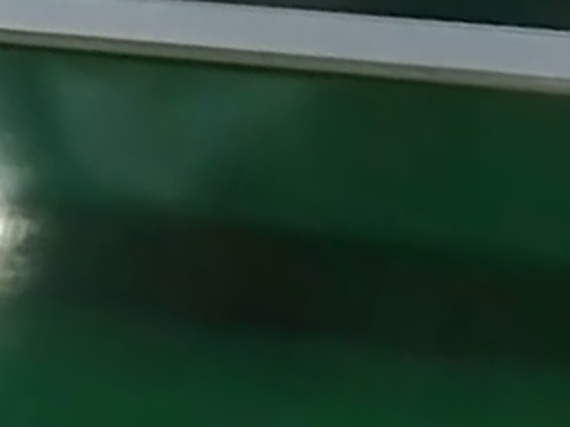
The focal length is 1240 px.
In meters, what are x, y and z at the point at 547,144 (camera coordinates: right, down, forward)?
(0.290, -0.078, 1.403)

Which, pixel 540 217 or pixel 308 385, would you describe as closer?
pixel 308 385

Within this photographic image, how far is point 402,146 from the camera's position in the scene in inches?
56.72

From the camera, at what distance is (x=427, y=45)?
3.162 ft

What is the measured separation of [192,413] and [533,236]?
683 millimetres

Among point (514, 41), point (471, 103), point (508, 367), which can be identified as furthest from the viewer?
point (471, 103)

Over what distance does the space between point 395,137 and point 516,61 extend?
489 mm

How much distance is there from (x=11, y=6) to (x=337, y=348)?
356mm

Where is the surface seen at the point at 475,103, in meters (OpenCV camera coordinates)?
(0.214, -0.125, 1.418)

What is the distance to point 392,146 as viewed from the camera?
4.740 ft

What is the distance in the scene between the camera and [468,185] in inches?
56.75

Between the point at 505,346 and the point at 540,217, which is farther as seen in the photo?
the point at 540,217

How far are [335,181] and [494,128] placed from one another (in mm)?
191

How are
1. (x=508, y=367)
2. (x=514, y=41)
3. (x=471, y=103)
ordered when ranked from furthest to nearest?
(x=471, y=103), (x=514, y=41), (x=508, y=367)

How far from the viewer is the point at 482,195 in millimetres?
1439

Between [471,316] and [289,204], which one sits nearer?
[471,316]

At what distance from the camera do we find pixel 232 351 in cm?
87.2

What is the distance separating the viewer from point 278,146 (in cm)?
146.5

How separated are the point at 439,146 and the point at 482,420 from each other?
61.7cm

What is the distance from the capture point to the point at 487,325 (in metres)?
0.876

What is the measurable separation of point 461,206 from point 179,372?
663 mm

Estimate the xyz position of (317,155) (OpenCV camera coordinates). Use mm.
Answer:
(38, -69, 1465)

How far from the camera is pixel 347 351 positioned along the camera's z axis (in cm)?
87.7
